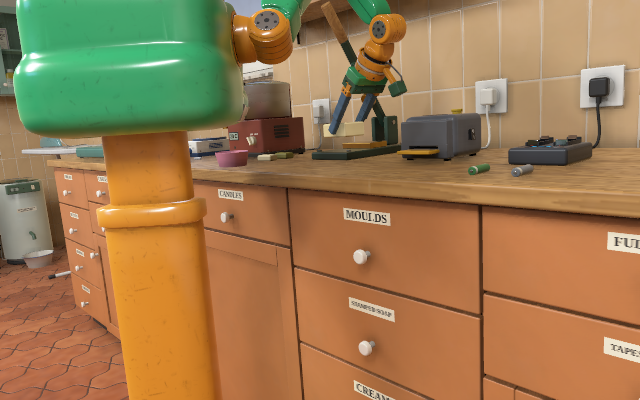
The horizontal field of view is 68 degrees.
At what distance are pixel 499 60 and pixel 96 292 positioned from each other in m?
1.869

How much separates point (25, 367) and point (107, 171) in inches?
69.28

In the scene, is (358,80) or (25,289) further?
(25,289)

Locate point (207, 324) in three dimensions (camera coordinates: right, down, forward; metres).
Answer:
(-0.175, 0.193, 0.734)

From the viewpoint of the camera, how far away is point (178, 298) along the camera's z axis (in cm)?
70.6

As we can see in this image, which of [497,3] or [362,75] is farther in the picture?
[497,3]

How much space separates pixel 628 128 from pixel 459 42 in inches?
17.97

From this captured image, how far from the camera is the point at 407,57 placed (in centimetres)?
136.1

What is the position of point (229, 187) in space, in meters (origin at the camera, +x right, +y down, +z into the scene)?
(-0.223, -0.031, 1.163)

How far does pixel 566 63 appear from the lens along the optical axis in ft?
3.485

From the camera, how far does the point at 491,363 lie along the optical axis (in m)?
0.713

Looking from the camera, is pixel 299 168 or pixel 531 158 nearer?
pixel 531 158

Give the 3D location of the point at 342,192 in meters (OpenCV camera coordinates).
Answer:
(0.042, -0.014, 0.886)

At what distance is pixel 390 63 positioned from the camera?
3.049 ft

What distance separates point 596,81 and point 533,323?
2.009 ft

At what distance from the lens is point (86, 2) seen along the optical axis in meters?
0.598

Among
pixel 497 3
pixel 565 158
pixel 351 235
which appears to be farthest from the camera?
pixel 497 3

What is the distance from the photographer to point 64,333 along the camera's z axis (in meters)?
2.307

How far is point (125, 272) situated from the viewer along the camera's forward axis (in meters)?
0.701

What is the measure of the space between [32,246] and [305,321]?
11.177ft

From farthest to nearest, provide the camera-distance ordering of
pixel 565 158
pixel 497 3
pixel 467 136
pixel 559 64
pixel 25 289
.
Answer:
pixel 25 289 → pixel 497 3 → pixel 559 64 → pixel 467 136 → pixel 565 158

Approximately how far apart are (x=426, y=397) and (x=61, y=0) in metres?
0.818

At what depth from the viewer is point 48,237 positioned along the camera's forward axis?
376.5 centimetres
